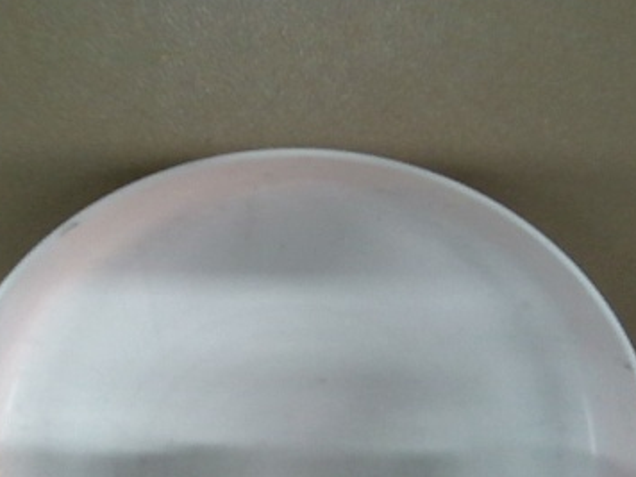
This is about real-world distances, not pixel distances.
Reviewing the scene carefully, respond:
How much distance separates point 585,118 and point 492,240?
3.9 cm

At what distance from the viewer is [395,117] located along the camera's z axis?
0.571ft

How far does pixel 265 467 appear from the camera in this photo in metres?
0.19

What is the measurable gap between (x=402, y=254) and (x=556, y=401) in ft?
0.19

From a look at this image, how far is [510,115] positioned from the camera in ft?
0.57

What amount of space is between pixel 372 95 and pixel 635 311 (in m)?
0.09

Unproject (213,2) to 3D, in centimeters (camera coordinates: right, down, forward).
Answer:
(-2.5, -5.6, 16.8)

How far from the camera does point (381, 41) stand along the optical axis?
0.560ft

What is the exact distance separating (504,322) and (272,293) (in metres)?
0.06

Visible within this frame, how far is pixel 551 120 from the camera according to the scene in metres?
0.17

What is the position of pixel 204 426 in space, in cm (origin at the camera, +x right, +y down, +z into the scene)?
(-3.1, 5.2, 18.5)

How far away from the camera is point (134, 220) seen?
167 millimetres

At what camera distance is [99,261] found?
0.565 ft

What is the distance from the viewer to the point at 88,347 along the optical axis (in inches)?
7.08

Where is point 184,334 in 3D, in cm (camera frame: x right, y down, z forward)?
(-3.5, 2.6, 18.1)

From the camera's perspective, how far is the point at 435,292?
0.18m

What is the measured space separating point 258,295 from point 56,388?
0.199 ft

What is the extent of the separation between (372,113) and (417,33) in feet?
0.07
